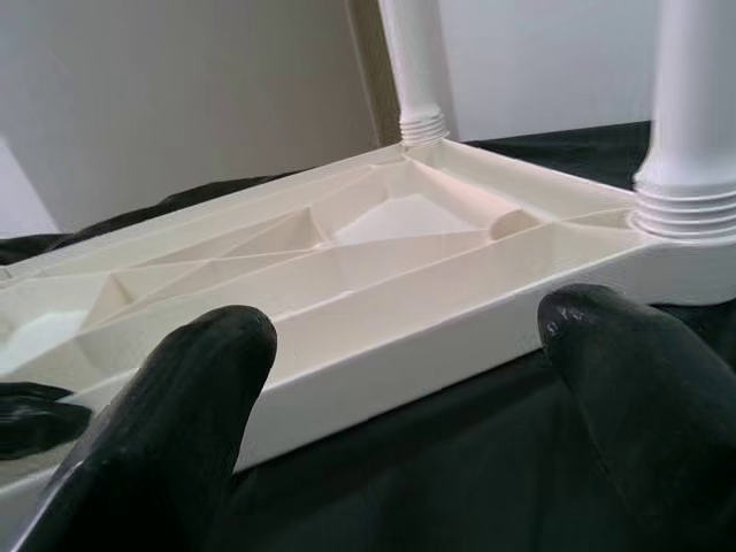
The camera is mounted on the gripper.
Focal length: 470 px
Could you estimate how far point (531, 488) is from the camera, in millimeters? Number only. 156
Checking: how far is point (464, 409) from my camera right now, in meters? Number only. 0.188
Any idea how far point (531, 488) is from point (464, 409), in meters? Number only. 0.040
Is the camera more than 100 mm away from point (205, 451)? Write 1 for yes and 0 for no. 0
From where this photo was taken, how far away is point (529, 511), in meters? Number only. 0.149
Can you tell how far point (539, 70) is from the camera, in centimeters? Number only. 45.9
